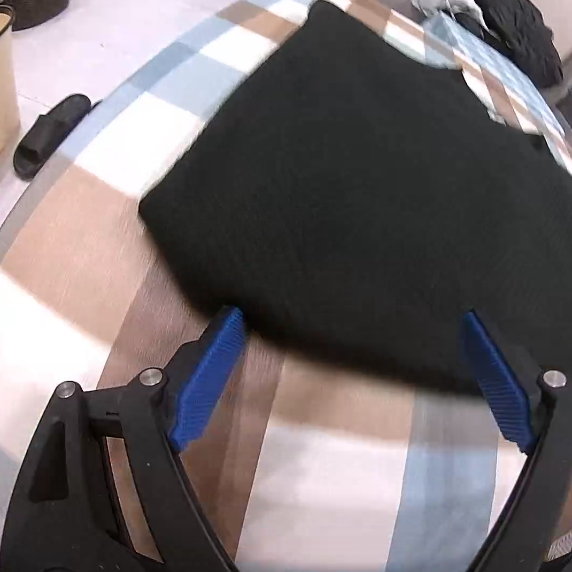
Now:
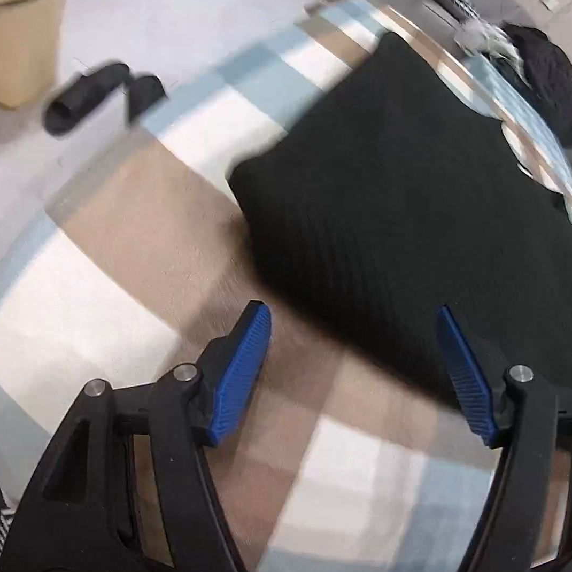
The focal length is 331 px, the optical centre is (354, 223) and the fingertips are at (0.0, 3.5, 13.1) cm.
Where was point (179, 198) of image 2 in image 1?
[100, 217]
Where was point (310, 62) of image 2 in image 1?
[233, 49]
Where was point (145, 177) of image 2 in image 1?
[65, 202]
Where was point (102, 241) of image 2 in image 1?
[34, 270]
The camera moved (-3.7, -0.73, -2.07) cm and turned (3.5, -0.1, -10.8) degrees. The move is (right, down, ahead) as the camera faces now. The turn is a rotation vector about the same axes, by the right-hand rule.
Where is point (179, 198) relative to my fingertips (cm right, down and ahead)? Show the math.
In image 1: (100, 217)
Lens distortion: too large to triangulate
Depth by eye ≈ 15.2 cm
Right of the camera ≈ -8.9 cm
Down from the camera ≈ -1.3 cm
Offset = (right, down, depth) - fingertips = (-8.9, -1.3, 15.2) - (0.0, 3.5, 13.1) = (-8.9, -4.8, 2.1) cm
Between the fingers? no
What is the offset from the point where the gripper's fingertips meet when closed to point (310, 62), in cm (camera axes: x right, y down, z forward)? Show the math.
In image 1: (233, 49)
Lens distortion: too large to triangulate
Depth by eye ≈ 28.4 cm
Right of the camera ≈ -4.1 cm
Down from the camera ≈ -15.1 cm
Offset = (right, down, depth) - fingertips = (-4.1, -15.1, 28.4) - (0.0, 3.5, 13.1) = (-4.1, -18.6, 15.3) cm
Between the fingers? no
